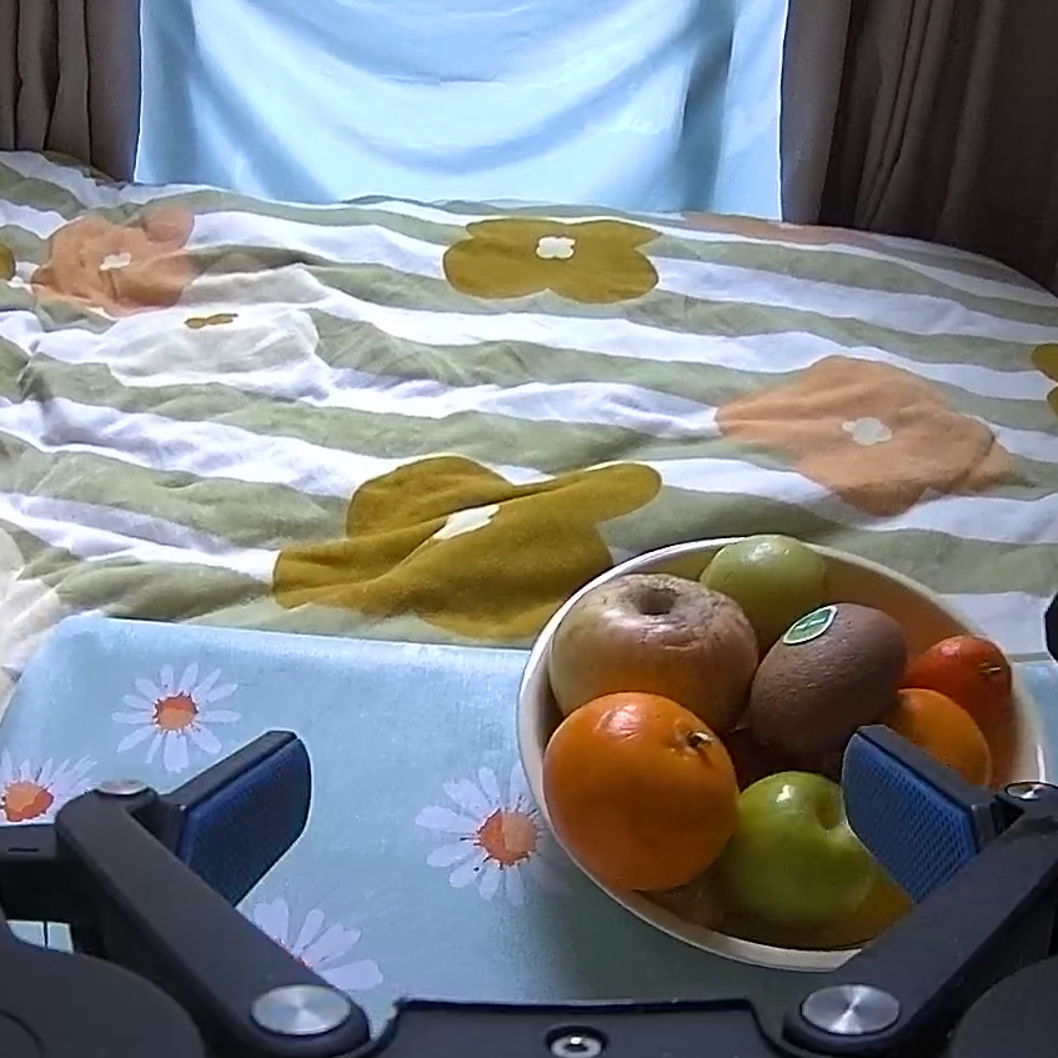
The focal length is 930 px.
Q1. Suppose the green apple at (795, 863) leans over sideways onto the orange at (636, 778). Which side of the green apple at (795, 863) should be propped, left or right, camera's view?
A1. left

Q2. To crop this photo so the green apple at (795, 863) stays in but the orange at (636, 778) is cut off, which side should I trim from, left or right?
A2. left

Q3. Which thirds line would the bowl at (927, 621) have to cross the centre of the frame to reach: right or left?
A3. left

